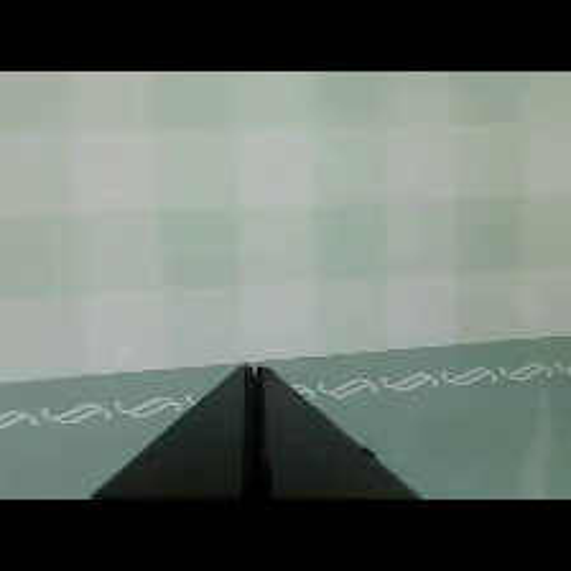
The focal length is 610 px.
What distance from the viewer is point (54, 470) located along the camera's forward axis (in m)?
0.30

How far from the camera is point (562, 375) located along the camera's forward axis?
0.35 metres

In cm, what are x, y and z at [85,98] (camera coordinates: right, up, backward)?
(-8.4, 9.2, -28.6)

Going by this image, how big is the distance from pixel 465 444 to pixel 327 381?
8.9cm

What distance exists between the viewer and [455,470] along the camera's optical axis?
0.34 metres

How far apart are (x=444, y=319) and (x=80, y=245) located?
19.2cm

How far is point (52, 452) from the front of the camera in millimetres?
299

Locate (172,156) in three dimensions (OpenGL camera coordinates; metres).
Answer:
(-0.045, 0.067, -0.296)

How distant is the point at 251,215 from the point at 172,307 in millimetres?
60

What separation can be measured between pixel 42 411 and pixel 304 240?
15.4 cm

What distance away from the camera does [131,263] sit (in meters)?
0.30

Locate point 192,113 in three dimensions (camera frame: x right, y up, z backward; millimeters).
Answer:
(-35, 88, -295)

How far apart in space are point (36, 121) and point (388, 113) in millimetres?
171

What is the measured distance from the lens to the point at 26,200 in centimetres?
28.6

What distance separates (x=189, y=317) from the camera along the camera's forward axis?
30.5cm

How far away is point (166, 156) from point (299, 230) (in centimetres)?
7.5

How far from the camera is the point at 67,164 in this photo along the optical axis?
0.29 metres

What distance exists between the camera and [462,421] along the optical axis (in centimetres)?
33.8
